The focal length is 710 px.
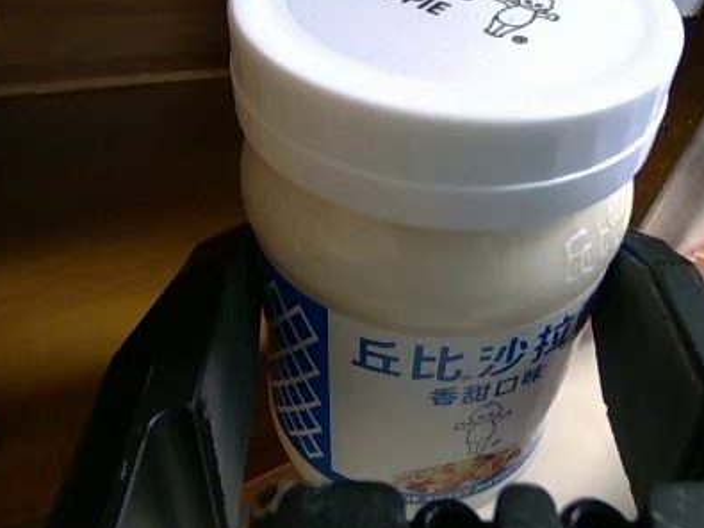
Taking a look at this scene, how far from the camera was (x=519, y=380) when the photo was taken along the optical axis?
3.62 inches

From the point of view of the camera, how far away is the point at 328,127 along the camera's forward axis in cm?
6.5

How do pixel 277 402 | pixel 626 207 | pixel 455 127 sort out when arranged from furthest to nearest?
1. pixel 277 402
2. pixel 626 207
3. pixel 455 127

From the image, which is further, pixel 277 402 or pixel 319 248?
pixel 277 402

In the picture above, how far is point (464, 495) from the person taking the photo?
0.366 ft

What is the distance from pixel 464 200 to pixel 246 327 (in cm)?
4.3

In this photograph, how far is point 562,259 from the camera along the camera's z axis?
76 millimetres

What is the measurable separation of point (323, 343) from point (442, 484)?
3.4cm

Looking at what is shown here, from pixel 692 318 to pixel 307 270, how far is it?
0.144 feet

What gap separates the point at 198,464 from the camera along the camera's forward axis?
7.7 cm

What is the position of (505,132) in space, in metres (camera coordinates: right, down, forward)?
(0.013, -0.012, 0.061)

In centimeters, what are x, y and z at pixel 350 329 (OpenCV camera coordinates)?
(0.0, 0.7, 8.3)

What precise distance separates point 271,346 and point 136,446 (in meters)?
0.039

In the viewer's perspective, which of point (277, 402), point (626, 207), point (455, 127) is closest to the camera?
point (455, 127)

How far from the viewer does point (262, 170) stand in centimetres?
8.0

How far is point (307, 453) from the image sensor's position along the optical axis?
112 millimetres

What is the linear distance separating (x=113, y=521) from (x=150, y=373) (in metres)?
0.016

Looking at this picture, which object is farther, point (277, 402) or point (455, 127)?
point (277, 402)

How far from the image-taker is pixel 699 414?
2.83 inches

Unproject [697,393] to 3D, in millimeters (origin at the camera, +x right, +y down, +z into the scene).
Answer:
(35, 13, 72)

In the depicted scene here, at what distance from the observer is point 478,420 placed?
3.77 inches

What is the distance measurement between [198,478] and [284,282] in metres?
0.024
